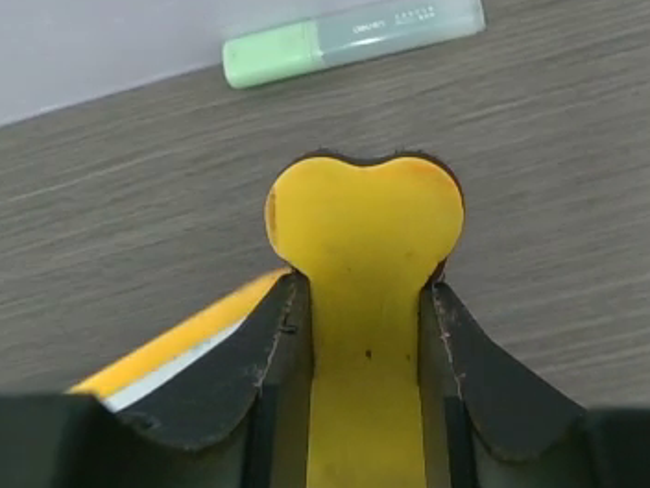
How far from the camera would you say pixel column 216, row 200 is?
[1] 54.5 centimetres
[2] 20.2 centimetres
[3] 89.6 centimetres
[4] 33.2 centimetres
4
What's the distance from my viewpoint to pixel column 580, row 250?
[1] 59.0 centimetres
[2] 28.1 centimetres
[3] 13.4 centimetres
2
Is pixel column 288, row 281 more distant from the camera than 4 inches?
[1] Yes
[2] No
1
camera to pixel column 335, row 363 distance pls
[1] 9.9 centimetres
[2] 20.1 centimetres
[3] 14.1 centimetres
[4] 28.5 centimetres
3
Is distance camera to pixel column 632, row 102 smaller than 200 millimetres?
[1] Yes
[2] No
2
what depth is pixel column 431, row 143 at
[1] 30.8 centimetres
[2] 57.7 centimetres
1
